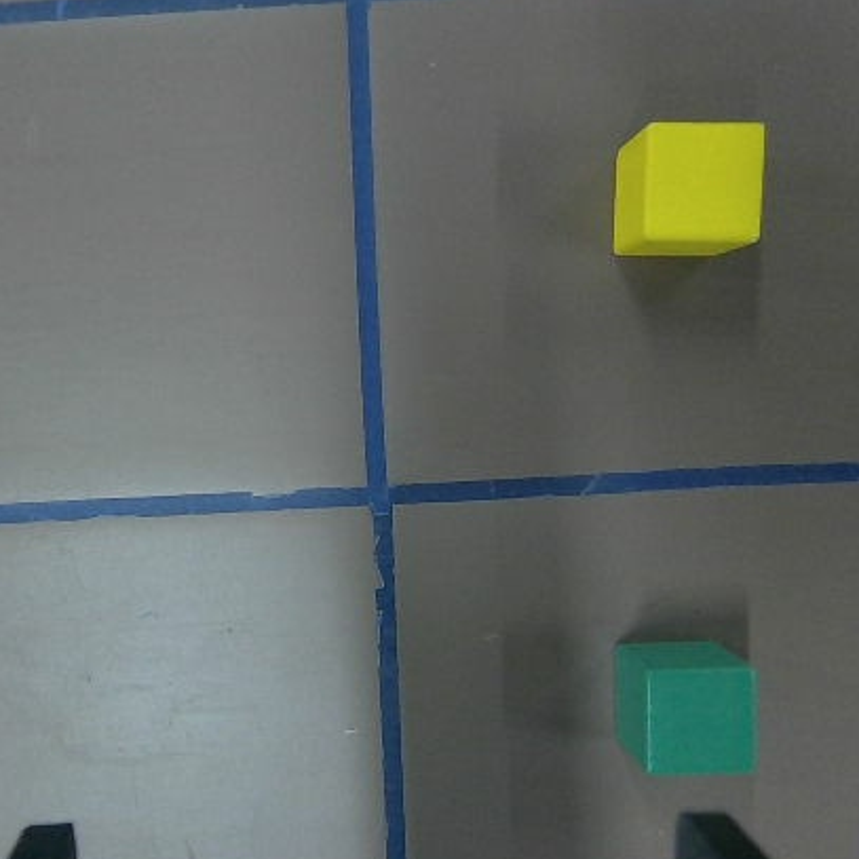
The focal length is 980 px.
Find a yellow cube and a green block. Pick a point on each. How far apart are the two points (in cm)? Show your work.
Yellow cube: at (689, 178), depth ≈ 41.7 cm
Green block: at (682, 695), depth ≈ 43.7 cm
Offset across the image ≈ 22.5 cm
Depth offset = 43.7 − 41.7 = 2.0 cm
Straight-line distance = √(offset across the image² + depth offset²) = √(22.5² + 2.0²) = 22.6 cm
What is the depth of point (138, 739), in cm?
49.7
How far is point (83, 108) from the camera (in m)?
0.47
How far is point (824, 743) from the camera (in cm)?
48.8
